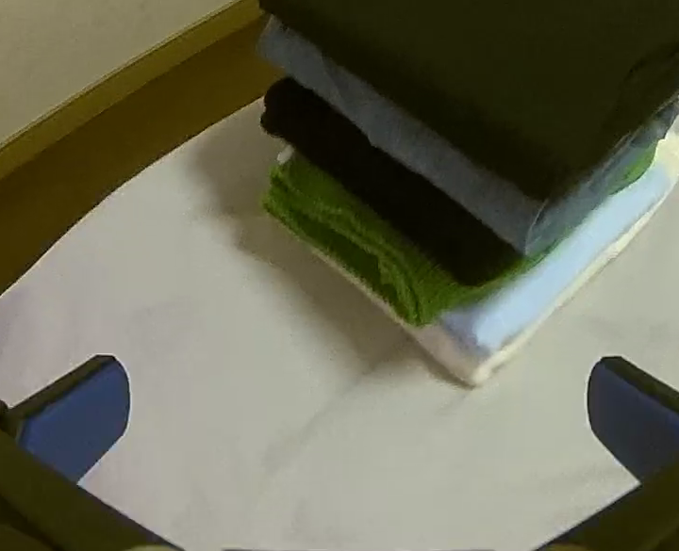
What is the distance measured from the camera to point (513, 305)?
477 millimetres

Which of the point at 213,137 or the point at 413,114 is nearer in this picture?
the point at 413,114

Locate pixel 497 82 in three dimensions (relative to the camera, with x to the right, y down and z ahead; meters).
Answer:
(0.079, -0.096, 0.338)

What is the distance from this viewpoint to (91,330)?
539mm

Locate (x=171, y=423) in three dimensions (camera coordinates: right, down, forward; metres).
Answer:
(-0.122, 0.109, 0.500)

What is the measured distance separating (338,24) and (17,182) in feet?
4.287

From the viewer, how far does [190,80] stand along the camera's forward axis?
5.289 feet

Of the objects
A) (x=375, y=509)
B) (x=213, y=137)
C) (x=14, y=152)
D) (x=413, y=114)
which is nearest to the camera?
(x=413, y=114)

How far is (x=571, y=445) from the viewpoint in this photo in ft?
1.619

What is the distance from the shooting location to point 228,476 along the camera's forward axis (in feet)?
1.579

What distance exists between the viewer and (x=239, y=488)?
1.564 feet

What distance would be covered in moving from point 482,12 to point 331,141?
135 mm

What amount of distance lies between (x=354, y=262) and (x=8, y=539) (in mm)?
416

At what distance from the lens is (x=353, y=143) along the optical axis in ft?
1.460

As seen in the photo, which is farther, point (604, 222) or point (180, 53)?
point (180, 53)

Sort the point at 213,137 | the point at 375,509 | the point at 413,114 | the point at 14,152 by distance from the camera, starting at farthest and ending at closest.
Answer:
the point at 14,152 > the point at 213,137 > the point at 375,509 > the point at 413,114

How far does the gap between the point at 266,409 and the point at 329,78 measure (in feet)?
0.775

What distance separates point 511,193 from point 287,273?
0.236 metres

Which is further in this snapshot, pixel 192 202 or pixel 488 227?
pixel 192 202

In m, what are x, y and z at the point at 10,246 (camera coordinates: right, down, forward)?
(-0.695, -0.050, 1.385)

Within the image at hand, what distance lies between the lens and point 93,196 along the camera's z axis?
1.444 m

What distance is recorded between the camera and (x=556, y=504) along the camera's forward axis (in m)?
0.467

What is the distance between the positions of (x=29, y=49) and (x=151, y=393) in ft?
3.607
